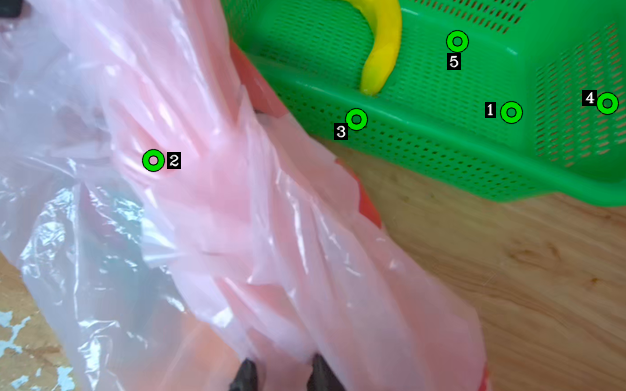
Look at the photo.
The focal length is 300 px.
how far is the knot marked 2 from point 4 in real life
35.9 cm.
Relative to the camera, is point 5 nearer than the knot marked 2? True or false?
False.
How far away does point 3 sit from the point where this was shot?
24.4 cm.
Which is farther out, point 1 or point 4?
Point 1.
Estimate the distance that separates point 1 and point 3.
21.9 cm.
